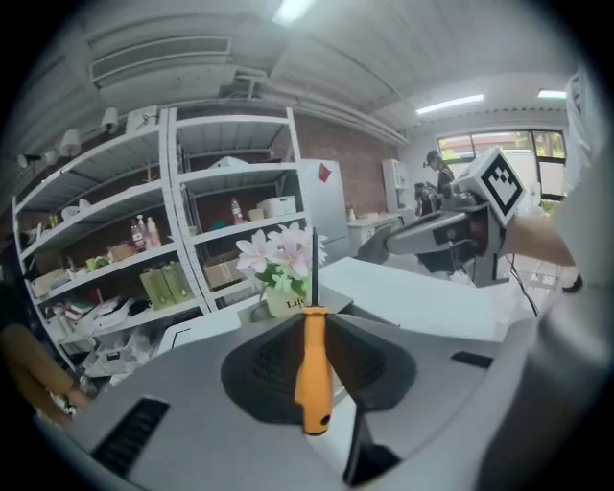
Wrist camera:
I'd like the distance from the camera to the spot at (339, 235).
1.599m.

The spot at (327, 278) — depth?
0.553m.

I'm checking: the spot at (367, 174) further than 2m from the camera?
Yes.

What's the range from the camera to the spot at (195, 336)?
0.309m.

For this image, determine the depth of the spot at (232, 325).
0.354m.

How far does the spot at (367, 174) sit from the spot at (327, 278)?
2.864m.

